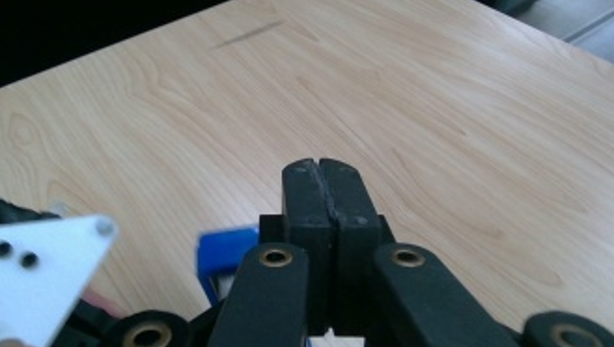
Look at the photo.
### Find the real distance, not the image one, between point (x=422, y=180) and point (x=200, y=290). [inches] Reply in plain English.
In the real scene, point (x=422, y=180) and point (x=200, y=290) are separated by 6.8 inches, point to point.

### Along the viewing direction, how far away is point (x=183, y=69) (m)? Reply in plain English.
Relative to the camera, point (x=183, y=69) sits at a depth of 0.379 meters.

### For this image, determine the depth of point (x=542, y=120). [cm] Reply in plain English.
Point (x=542, y=120) sits 34.4 centimeters from the camera.

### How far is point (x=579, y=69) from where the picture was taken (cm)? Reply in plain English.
The distance from the camera to point (x=579, y=69) is 38.8 centimeters.

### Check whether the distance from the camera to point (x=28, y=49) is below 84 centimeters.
Yes.

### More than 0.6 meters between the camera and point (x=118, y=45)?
No.

